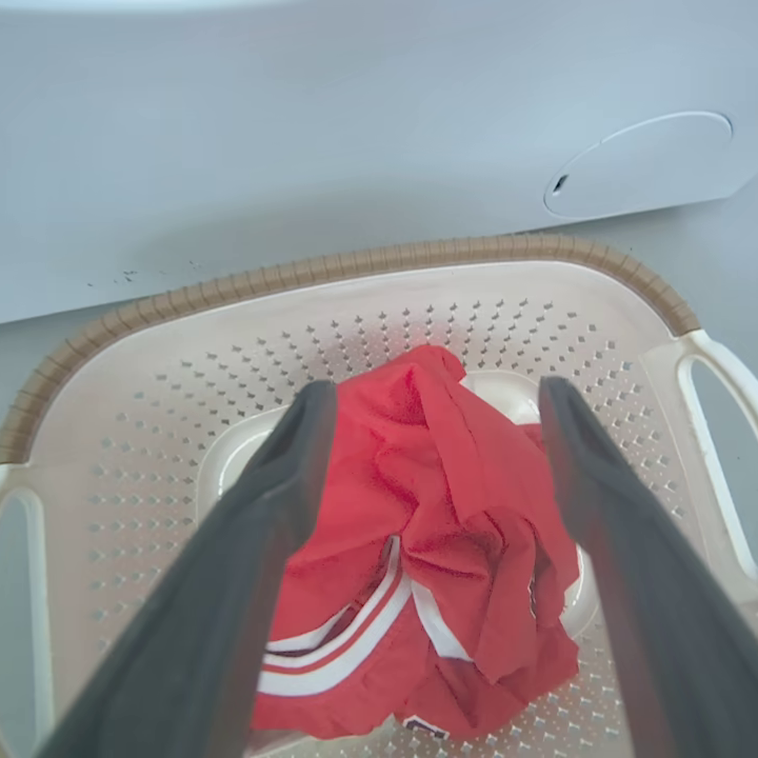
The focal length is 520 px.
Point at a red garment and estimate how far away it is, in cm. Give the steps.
Pixel: (439, 472)
Endpoints: (410, 716), (476, 395)
Apparent size = √((476 - 410)² + (716 - 395)²) = 328 px
Actual size ≈ 16.3 cm
Distance from the camera = focal length · actual size / apparent size = 520 · 16.3 / 328 = 25.8 cm
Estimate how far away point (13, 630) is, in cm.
32.2
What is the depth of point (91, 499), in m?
0.225
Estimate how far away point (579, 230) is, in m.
0.397
